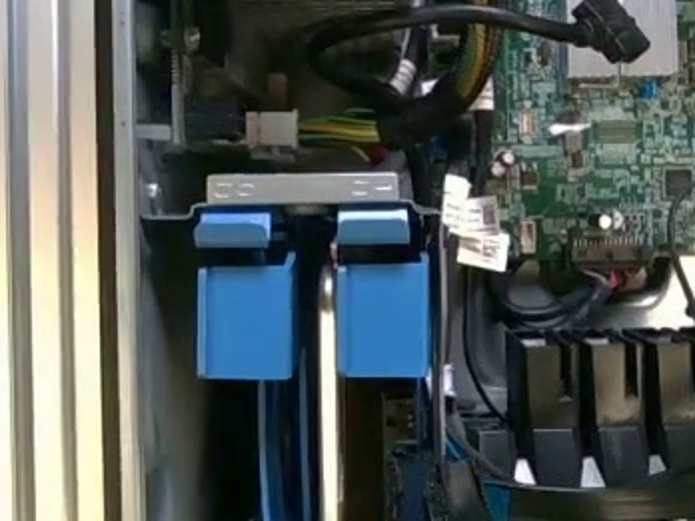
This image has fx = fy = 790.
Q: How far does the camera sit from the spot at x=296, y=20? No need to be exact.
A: The depth is 25 cm.
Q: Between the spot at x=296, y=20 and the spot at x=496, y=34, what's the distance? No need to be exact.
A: The distance is about 6 cm.
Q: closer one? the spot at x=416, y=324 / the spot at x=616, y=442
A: The spot at x=416, y=324 is closer to the camera.
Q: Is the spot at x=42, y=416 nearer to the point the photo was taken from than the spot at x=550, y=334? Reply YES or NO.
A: NO
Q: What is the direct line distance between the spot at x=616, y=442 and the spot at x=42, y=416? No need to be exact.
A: approx 24 cm
